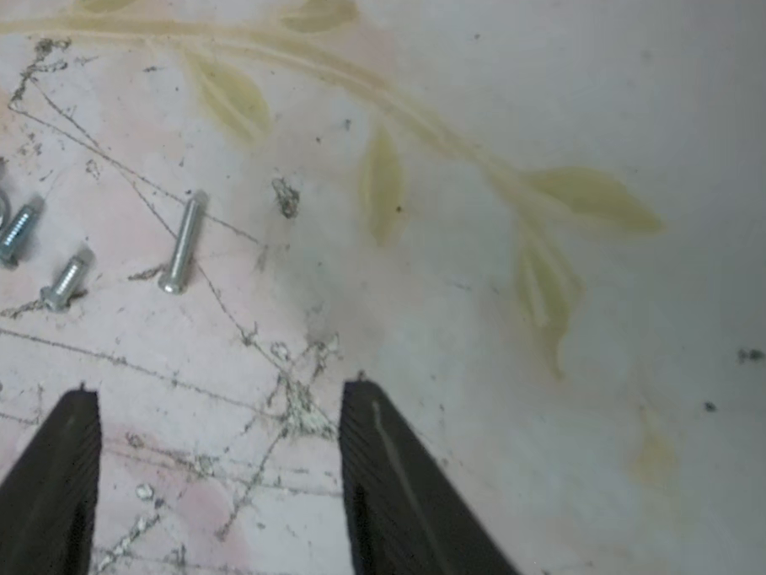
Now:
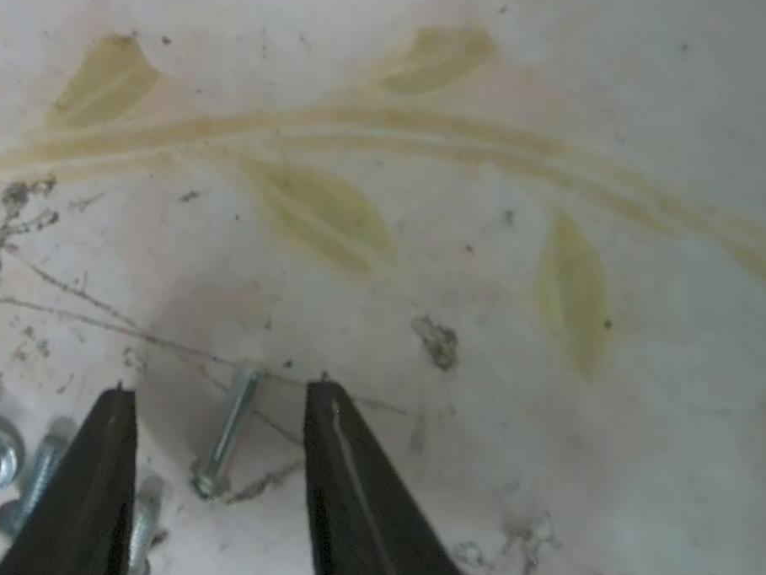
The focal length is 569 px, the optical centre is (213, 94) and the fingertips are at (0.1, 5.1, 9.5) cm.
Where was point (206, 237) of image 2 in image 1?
[155, 98]
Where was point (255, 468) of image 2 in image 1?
[152, 259]
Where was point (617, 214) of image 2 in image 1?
[416, 136]
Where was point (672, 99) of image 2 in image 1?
[464, 68]
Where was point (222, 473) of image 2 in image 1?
[131, 258]
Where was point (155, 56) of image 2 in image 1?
out of view
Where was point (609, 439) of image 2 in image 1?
[387, 290]
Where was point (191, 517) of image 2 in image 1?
[105, 284]
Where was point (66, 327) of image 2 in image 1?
[55, 138]
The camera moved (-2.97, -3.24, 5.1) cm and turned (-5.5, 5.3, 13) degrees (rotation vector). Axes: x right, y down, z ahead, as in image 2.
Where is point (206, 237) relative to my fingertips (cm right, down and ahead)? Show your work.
Match in image 1: (155, 98)
Lens distortion: small
Corrected for the turn = (155, 98) rotated by (5.5, -5.3, -13) degrees = (98, 63)
Disparity in y = 63 − 237 = -174 px
Pixels from centre = 63 − 94 = -31 px
Depth = (focal length × move down − pixels from centre × move ahead) / disparity = (569 × (-3.24) − (-31) × 5.1) / (-174) = (-1843.56 − (-158.1)) / (-174) = -1685.46 / (-174) = 9.7 cm
Right of the camera = (x − centre x) × depth / focal length = (206 − 213) × 9.7 / 569 = -0.1 cm
Down from the camera = (y − centre y) × depth / focal length = (237 − 94) × 9.7 / 569 = 2.4 cm
From the fingertips = (right, down, depth) − fingertips = (-0.1, 2.4, 9.7) − (0.1, 5.1, 9.5) = (-0.2, -2.7, 0.2) cm
Is that point where the fingertips would close? no
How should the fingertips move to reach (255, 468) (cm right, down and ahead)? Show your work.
Match in image 1: (152, 259)
Lens distortion: small
Corrected for the turn = (152, 259) rotated by (5.5, -5.3, -13) degrees = (133, 218)
Disparity in y = 218 − 468 = -250 px
Pixels from centre = 218 − 94 = 124 px
Depth = (focal length × move down − pixels from centre × move ahead) / disparity = (569 × (-3.24) − 124 × 5.1) / (-250) = (-1843.56 − 632.4) / (-250) = -2475.96 / (-250) = 9.9 cm
Right of the camera ≈ 0.7 cm
Down from the camera ≈ 6.1 cm
From the fingertips = (right, down, depth) − fingertips = (0.7, 6.1, 9.9) − (0.1, 5.1, 9.5) = (0.6, 1.0, 0.4) cm
Is that point where the fingertips would close? maybe
